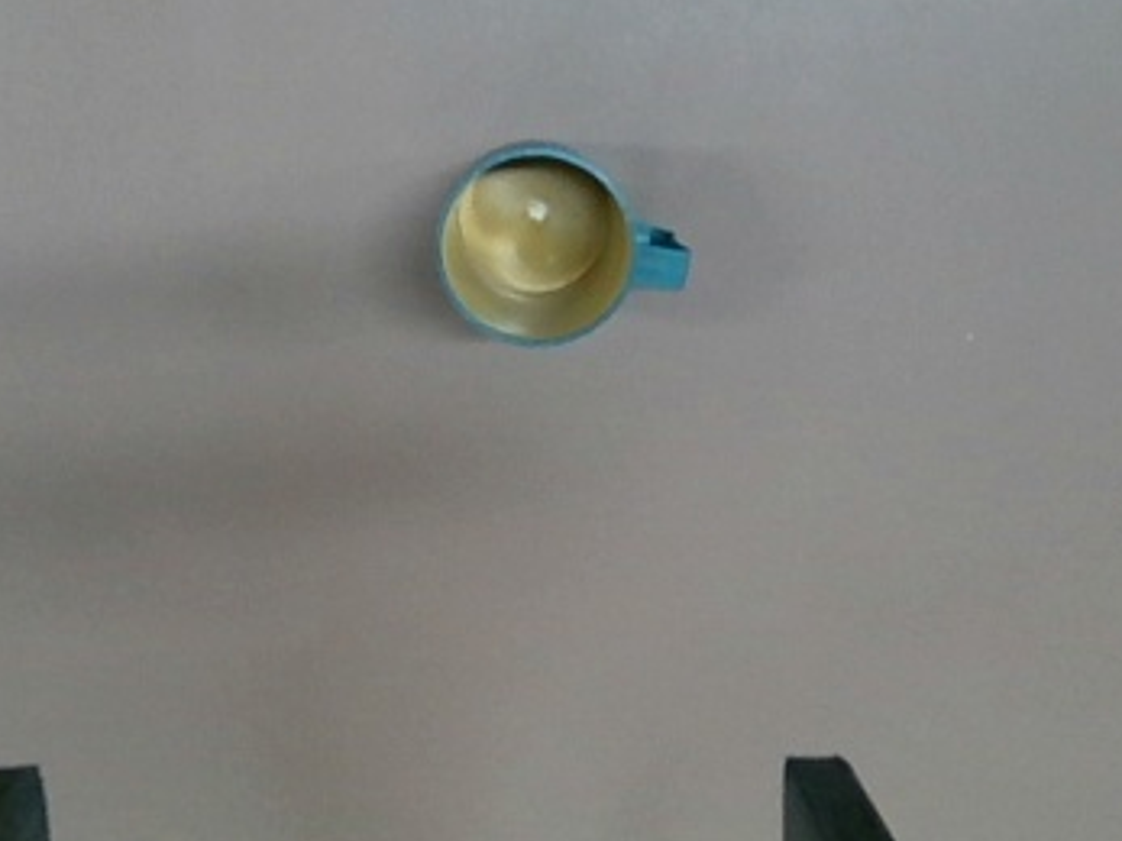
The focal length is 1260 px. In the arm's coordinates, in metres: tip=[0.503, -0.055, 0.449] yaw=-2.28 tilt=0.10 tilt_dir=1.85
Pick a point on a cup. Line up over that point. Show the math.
Cup: at (544, 250)
Going straight down, the gripper lands at: (518, 266)
Offset right in the image ~ 0.013 m
Offset up in the image ~ 0.007 m
Image right, in the arm's axes = (cos(yaw), sin(yaw)) = (cos(-2.28), sin(-2.28)) = (-0.651, -0.759)
Image up, in the arm's axes = (-sin(yaw), cos(yaw)) = (0.759, -0.651)
Move = offset right * image right + offset up * image up = 0.013 * (-0.651, -0.759) + 0.007 * (0.759, -0.651) = (-0.003, -0.014) m
New position = tip + move = (0.503, -0.055) + (-0.003, -0.014) = (0.500, -0.069) m
Length of the move = sqrt((-0.003)**2 + (-0.014)**2) = 0.014 m
Lined up already (within 0.02 m)? 0.014 < 0.02, so yes
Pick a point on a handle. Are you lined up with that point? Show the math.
Handle: at (661, 257)
Going straight down, the gripper lands at: (518, 266)
Offset right in the image ~ 0.067 m
Offset up in the image ~ 0.005 m
Image right, in the arm's axes = (cos(yaw), sin(yaw)) = (cos(-2.28), sin(-2.28)) = (-0.651, -0.759)
Image up, in the arm's axes = (-sin(yaw), cos(yaw)) = (0.759, -0.651)
Move = offset right * image right + offset up * image up = 0.067 * (-0.651, -0.759) + 0.005 * (0.759, -0.651) = (-0.040, -0.054) m
New position = tip + move = (0.503, -0.055) + (-0.040, -0.054) = (0.463, -0.109) m
Length of the move = sqrt((-0.040)**2 + (-0.054)**2) = 0.067 m
Lined up (within 0.02 m)? 0.067 >= 0.02, so no
